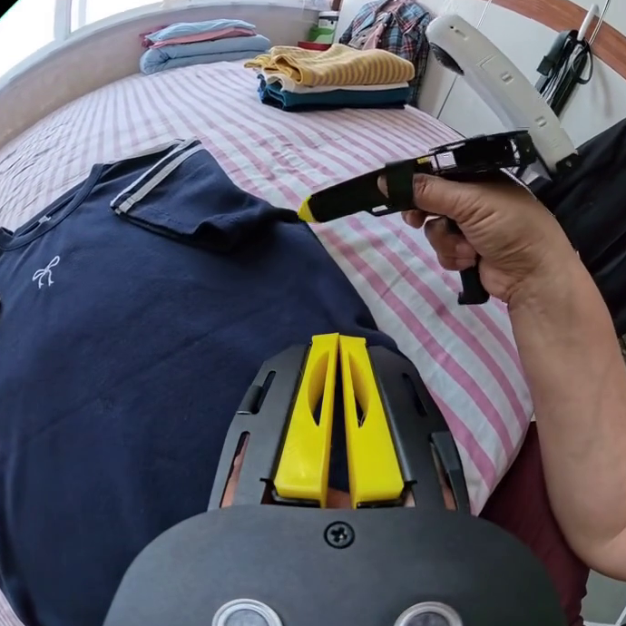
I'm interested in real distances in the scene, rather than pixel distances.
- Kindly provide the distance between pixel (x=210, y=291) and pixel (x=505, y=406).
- roughly 41.5 centimeters
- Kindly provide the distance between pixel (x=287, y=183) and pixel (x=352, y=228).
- roughly 15.7 centimeters
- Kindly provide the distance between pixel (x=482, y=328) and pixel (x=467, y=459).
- roughly 18.6 centimeters
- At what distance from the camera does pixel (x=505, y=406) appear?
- roughly 26.4 centimeters
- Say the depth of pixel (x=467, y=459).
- roughly 23.0 centimeters
